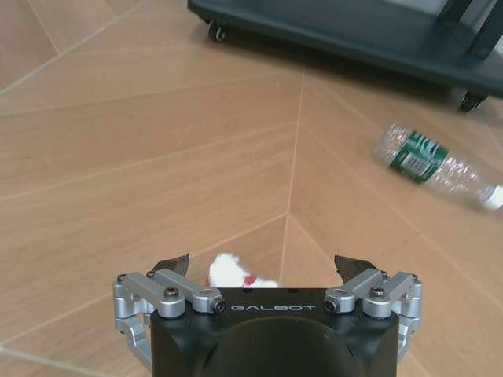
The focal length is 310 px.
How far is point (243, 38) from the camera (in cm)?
67.0
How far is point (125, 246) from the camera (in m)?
0.29
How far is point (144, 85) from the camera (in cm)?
47.3
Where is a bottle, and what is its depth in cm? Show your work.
Position in the image: (414, 155)
Edges: (432, 188), (452, 154)
Size in pixels = √((452 − 432)² + (188 − 154)²) = 39 px
True size ≈ 5.3 cm
Distance = focal length × true size / size in pixels = 310 × 5.3 / 39 = 42.1 cm
